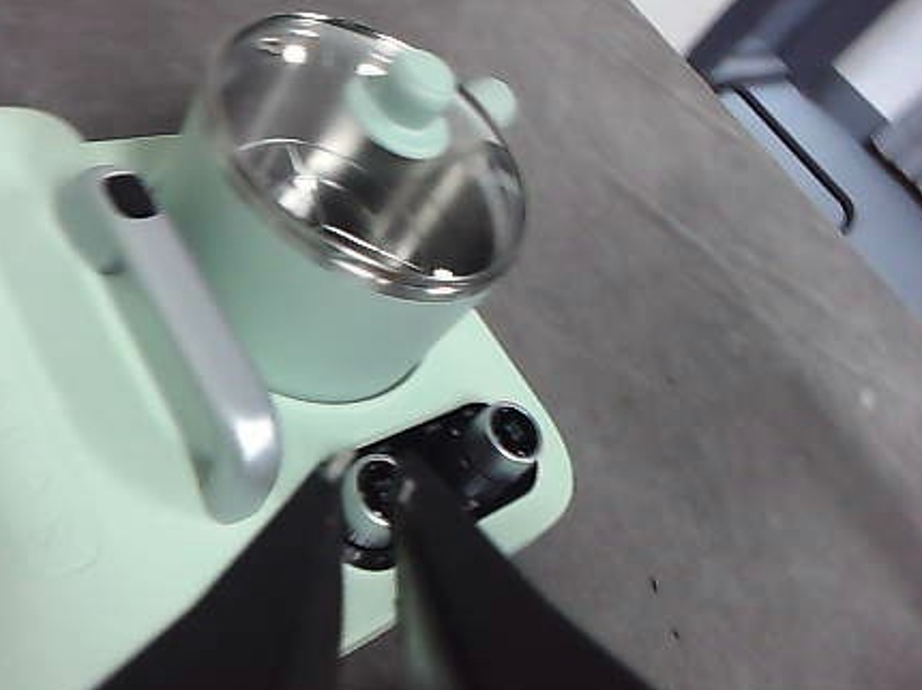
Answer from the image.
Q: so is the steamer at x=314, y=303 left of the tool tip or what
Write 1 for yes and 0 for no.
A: 1
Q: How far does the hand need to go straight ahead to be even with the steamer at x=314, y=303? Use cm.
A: 24.7 cm.
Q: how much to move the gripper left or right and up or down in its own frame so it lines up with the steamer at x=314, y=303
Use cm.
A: 2.3 cm to the left, 8.0 cm down.
